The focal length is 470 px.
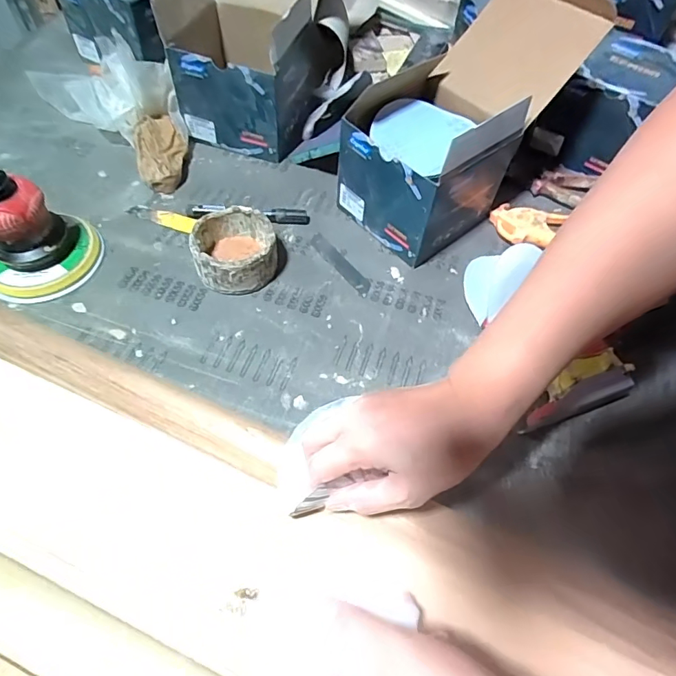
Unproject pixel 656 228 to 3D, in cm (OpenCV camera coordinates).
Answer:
(16.8, -5.8, 24.8)

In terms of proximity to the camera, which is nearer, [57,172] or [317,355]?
[317,355]

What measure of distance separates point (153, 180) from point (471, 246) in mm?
374

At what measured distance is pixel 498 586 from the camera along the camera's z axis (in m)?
0.317

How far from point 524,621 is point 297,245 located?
39.7 centimetres

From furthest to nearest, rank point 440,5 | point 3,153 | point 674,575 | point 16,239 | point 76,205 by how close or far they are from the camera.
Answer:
point 440,5, point 3,153, point 76,205, point 16,239, point 674,575

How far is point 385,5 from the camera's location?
777mm

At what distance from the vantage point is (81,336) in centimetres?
44.8

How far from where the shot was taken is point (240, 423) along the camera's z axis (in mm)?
360

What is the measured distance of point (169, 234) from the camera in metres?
0.524

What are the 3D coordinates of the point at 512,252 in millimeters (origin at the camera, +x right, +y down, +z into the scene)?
(179, -88, 482)

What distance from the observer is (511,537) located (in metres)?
0.327

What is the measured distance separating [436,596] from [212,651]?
148mm

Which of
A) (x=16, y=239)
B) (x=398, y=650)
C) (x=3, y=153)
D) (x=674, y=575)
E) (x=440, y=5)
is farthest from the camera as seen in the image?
(x=440, y=5)

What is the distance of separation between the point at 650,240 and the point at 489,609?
0.249 metres

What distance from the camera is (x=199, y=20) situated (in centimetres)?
60.4

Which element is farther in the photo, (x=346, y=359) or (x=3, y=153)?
(x=3, y=153)

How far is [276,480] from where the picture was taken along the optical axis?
33.6 centimetres

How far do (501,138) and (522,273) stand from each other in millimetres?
132

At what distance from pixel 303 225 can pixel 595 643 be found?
453 mm

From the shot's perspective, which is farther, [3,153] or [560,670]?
[3,153]

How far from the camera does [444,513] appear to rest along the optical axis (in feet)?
1.085

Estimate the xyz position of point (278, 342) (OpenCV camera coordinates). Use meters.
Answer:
(-0.057, 0.004, 0.453)
